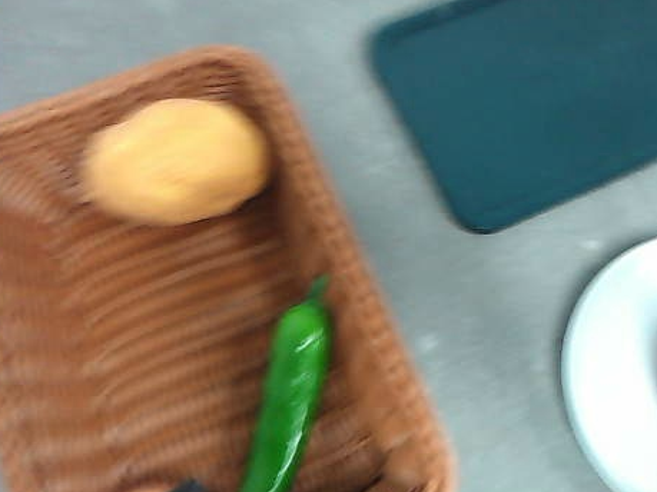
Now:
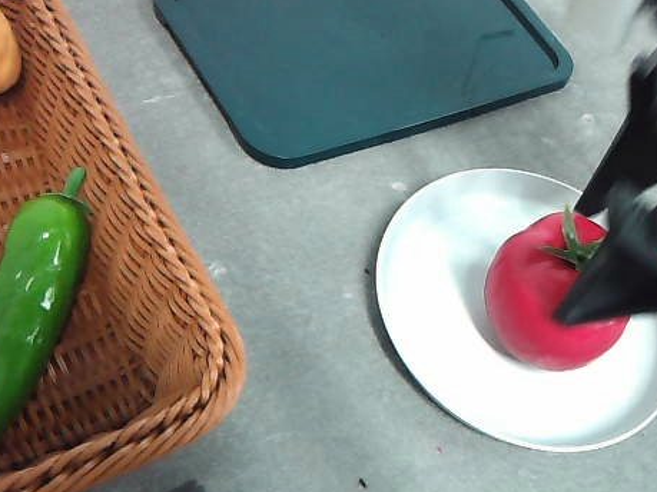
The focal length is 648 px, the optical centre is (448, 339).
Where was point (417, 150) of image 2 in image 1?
[614, 201]
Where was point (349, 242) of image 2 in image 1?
[543, 310]
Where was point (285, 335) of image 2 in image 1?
[483, 407]
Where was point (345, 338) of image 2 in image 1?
[535, 410]
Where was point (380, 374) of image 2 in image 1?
[564, 446]
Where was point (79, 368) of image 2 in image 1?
[327, 442]
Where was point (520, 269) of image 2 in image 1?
out of view
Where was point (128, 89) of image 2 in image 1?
[351, 160]
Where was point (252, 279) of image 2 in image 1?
[456, 352]
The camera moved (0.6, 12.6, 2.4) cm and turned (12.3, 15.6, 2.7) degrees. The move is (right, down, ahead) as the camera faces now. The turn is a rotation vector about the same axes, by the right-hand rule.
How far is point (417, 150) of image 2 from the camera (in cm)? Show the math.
Same point in image 1: (614, 201)
Lens distortion: small
Corrected for the turn = (614, 201) rotated by (-12.3, -15.6, -2.7) degrees = (429, 342)
Disparity in y = 342 - 150 = 192 px
Pixels from centre = 342 - 339 = 3 px
Depth = (focal length · move down - pixels from centre · move ahead) / disparity = (648 · 12.6 - 3 · 2.4) / 192 = (8164.8 - 7.2) / 192 = 8157.6 / 192 = 42.5 cm
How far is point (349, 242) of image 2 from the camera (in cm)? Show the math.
Same point in image 1: (543, 310)
Lens distortion: small
Corrected for the turn = (543, 310) rotated by (-12.3, -15.6, -2.7) degrees = (367, 451)
Disparity in y = 451 - 242 = 209 px
Pixels from centre = 451 - 339 = 112 px
Depth = (focal length · move down - pixels from centre · move ahead) / disparity = (648 · 12.6 - 112 · 2.4) / 209 = (8164.8 - 268.8) / 209 = 7896 / 209 = 37.8 cm
